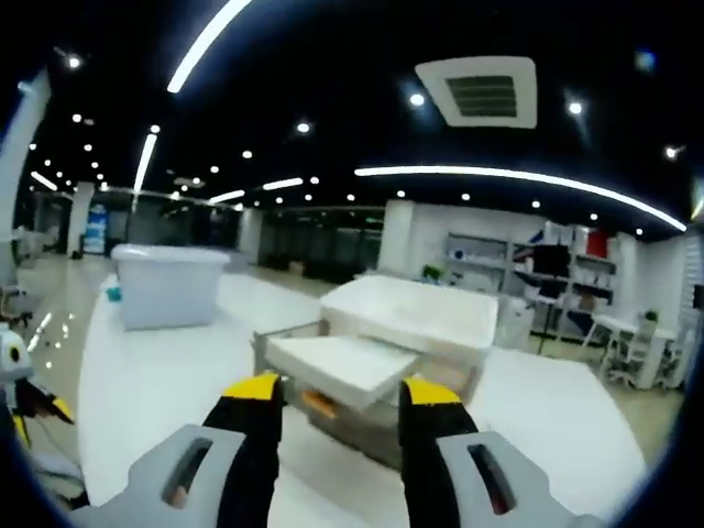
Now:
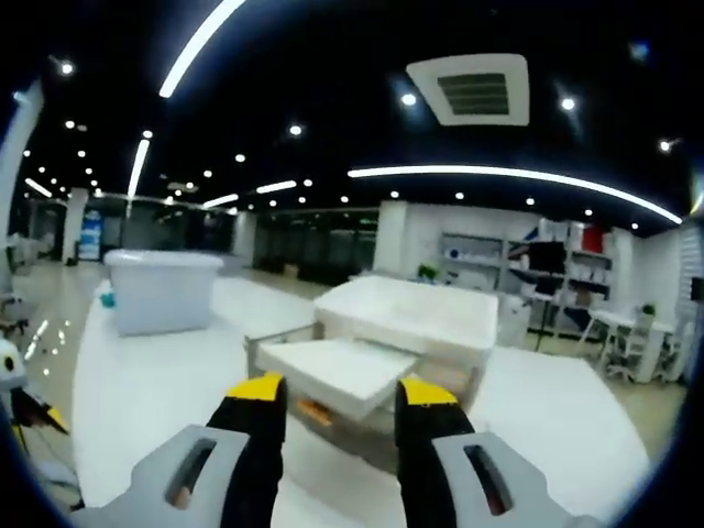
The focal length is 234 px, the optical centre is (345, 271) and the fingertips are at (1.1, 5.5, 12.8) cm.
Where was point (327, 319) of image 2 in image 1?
[332, 317]
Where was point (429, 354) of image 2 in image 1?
[431, 353]
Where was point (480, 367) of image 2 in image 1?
[478, 366]
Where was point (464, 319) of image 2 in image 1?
[466, 320]
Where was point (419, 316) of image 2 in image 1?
[423, 316]
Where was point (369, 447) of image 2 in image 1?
[370, 442]
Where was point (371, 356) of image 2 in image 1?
[374, 353]
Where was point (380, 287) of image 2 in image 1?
[384, 287]
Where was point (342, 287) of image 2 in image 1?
[348, 286]
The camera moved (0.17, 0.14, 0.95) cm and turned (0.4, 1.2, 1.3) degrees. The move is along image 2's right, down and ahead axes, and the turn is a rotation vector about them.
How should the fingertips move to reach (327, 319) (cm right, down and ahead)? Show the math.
In image 1: (332, 317)
Lens distortion: small
With the camera's turn undone = (332, 317) rotated by (-0.4, -1.2, -1.3) degrees = (328, 319)
Disparity in x = 328 - 327 = 1 px, too small to triangulate
Depth by eye ≈ 29.6 cm
Right of the camera = (x - centre x) × depth / focal length = (327 - 345) × 29.6 / 234 = -2.3 cm
Down from the camera = (y - centre y) × depth / focal length = (319 - 271) × 29.6 / 234 = 6.1 cm
From the fingertips = (right, down, depth) - fingertips = (-2.3, 6.1, 29.6) - (1.1, 5.5, 12.8) = (-3.4, 0.6, 16.8) cm
Is that point where the fingertips would close? no
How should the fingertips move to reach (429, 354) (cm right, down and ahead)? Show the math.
In image 1: (431, 353)
Lens distortion: small
With the camera's turn undone = (431, 353) rotated by (-0.4, -1.2, -1.3) degrees = (428, 352)
Disparity in y = 352 - 354 = -2 px, too small to triangulate
Depth by eye ≈ 21.8 cm
Right of the camera ≈ 8.6 cm
Down from the camera ≈ 8.5 cm
From the fingertips = (right, down, depth) - fingertips = (8.6, 8.5, 21.8) - (1.1, 5.5, 12.8) = (7.5, 3.0, 9.0) cm
Is that point where the fingertips would close? no
